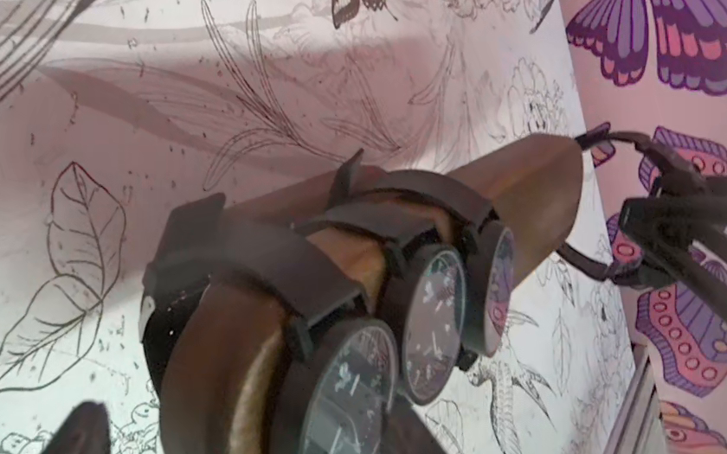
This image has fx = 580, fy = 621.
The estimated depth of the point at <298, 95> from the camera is 270 mm.
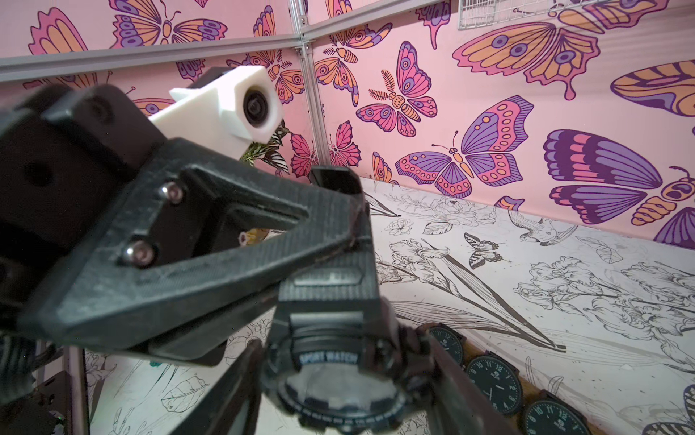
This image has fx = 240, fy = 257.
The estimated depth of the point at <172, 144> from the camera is 96 mm.
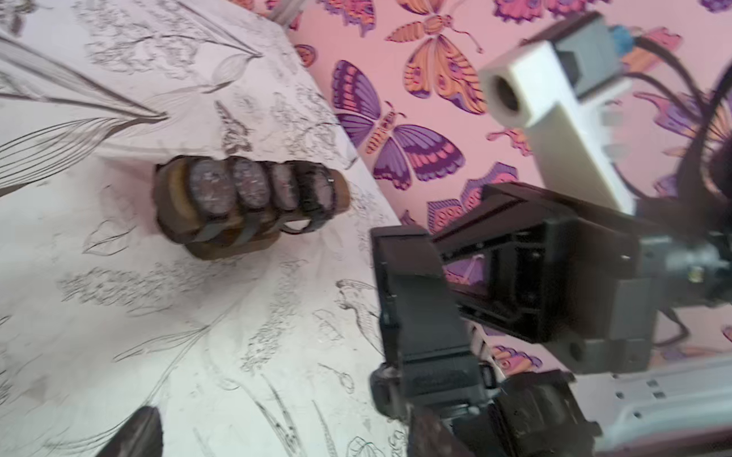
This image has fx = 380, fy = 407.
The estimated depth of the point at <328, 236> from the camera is 503 mm.
